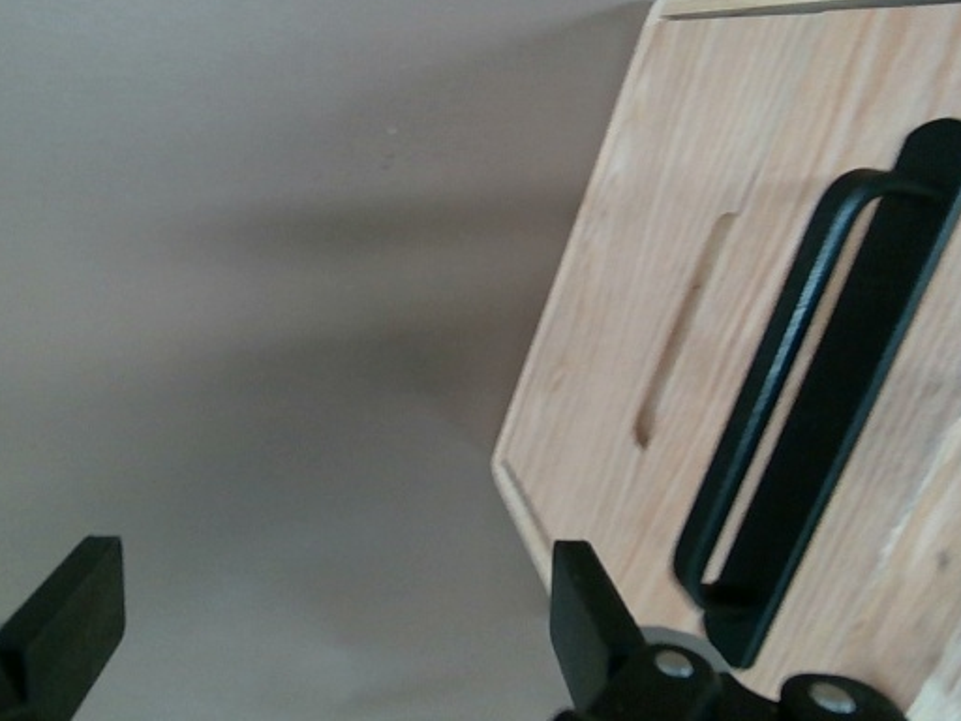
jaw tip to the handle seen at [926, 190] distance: 20.4 cm
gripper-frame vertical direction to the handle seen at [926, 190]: up
